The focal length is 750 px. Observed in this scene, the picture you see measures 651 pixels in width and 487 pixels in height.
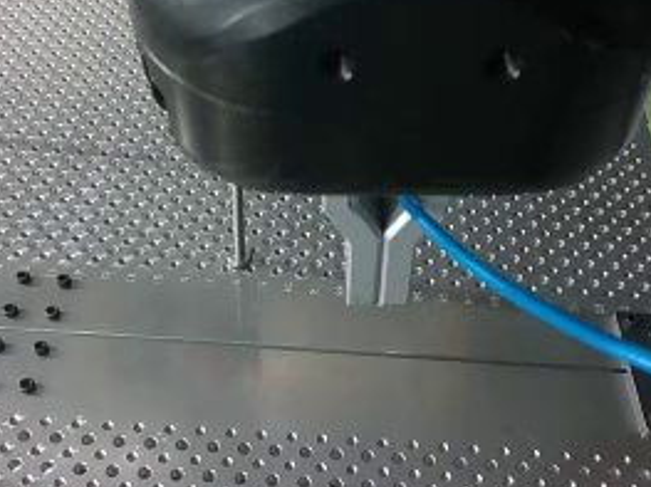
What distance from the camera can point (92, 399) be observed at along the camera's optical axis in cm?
50.8

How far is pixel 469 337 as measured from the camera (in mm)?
562

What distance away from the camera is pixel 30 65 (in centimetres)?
73.0

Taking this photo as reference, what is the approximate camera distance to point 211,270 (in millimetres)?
583

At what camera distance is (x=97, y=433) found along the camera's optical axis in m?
0.491

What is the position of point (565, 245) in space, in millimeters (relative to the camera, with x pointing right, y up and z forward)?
(199, -2, 627)

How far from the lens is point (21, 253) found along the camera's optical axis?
58.0cm

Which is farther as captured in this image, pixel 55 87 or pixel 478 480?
pixel 55 87

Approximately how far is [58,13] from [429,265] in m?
0.484

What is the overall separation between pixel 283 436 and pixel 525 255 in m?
0.254

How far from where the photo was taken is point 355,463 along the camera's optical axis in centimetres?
49.0

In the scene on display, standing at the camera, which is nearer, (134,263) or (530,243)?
(134,263)

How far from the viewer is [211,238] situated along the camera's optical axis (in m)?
0.604

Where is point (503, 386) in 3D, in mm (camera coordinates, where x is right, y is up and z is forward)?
(126, -102, 536)

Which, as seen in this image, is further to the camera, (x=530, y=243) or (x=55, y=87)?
(x=55, y=87)

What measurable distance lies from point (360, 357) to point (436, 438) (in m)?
0.080

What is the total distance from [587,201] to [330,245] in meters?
0.235
